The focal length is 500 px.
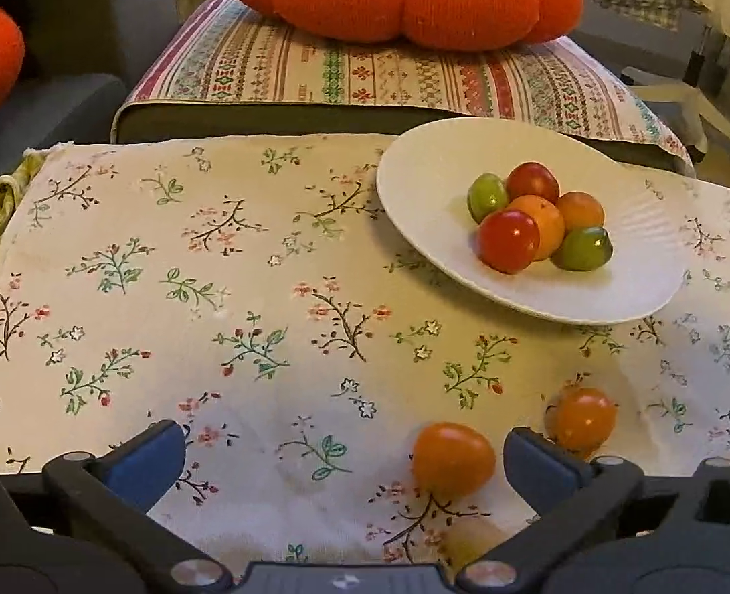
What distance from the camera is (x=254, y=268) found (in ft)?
0.971

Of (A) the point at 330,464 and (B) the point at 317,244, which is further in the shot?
(B) the point at 317,244

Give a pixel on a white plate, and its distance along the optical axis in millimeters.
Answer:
(425, 190), 324 millimeters

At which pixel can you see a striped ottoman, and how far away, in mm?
(392, 76), 401 mm

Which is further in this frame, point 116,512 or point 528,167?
point 528,167

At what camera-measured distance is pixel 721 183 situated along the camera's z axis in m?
1.105

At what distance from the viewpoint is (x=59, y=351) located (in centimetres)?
23.7

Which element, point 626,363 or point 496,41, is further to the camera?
point 496,41

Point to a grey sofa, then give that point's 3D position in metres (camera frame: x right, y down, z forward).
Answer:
(78,16), at (-0.308, -0.311, 0.416)

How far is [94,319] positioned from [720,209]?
0.553 m

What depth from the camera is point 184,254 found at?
0.298 meters

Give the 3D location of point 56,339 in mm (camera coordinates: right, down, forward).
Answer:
(-173, 23, 241)

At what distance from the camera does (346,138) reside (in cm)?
38.2

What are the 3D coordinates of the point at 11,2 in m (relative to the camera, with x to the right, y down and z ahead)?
(-0.393, -0.339, 0.382)

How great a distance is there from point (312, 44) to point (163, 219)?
0.229 metres

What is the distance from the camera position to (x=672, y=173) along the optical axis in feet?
1.406

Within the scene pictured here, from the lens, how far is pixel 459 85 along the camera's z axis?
0.403 meters

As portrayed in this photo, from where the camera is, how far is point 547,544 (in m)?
0.066

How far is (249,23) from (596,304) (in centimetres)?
44.1

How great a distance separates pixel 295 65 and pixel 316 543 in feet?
1.214
